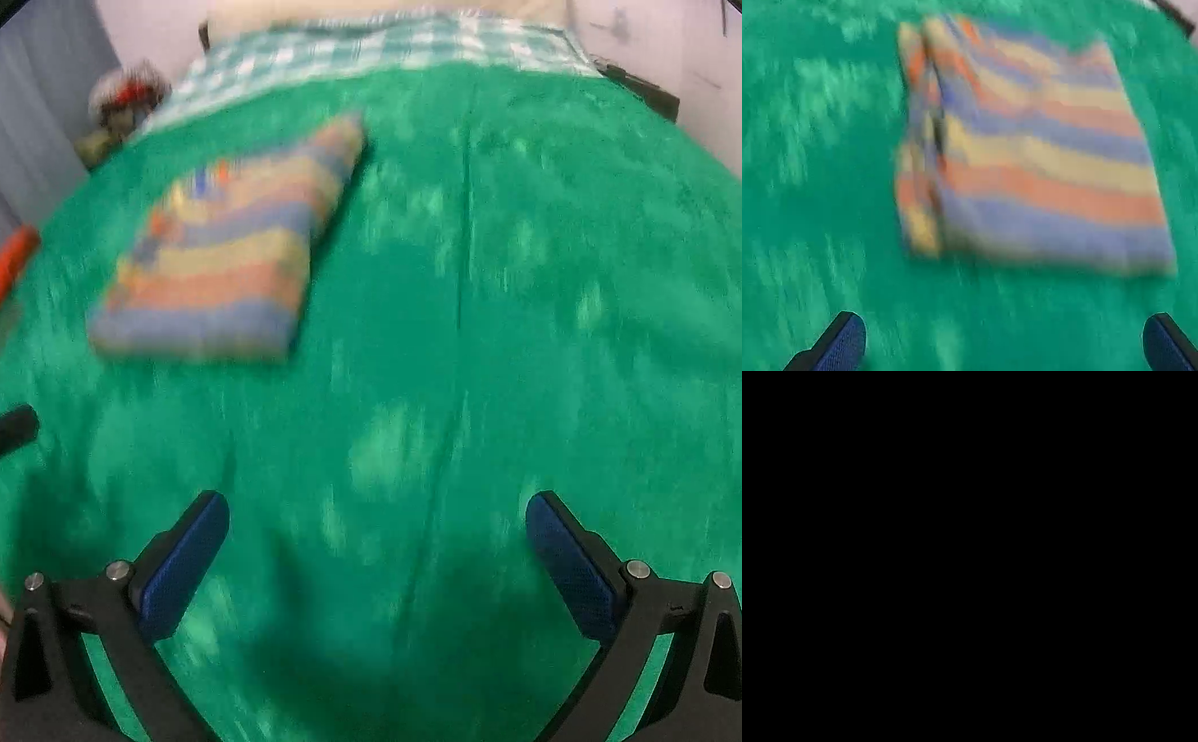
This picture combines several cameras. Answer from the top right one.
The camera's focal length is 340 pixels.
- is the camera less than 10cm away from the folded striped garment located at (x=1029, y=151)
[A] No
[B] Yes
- [A] No
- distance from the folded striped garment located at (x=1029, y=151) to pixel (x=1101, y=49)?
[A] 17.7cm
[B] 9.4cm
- [A] 17.7cm
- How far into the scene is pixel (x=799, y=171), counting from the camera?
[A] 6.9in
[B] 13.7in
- [A] 6.9in
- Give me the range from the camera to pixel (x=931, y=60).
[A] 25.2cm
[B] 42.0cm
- [A] 25.2cm
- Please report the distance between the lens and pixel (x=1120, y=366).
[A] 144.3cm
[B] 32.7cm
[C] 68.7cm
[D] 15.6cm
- [D] 15.6cm
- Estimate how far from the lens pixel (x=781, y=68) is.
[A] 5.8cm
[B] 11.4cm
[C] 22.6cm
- [C] 22.6cm
